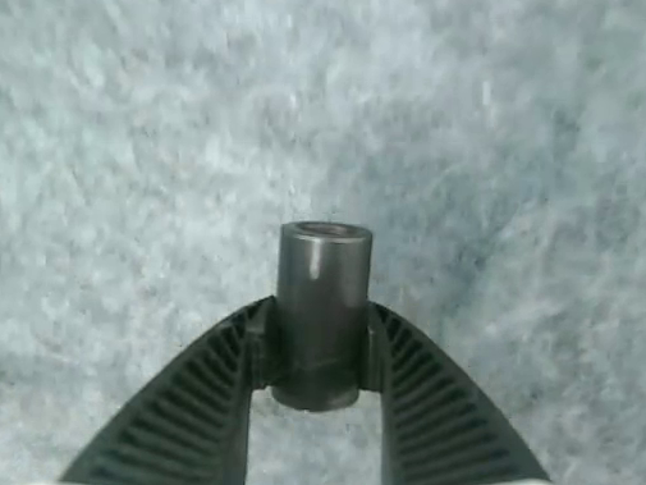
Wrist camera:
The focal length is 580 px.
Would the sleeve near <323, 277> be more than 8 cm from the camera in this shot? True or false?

True.

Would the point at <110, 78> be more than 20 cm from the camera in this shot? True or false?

False.

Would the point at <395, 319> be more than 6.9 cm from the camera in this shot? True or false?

True.

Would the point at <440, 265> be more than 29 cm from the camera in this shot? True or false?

False.

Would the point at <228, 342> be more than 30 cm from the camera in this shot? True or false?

False.

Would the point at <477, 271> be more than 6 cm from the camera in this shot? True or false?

True.

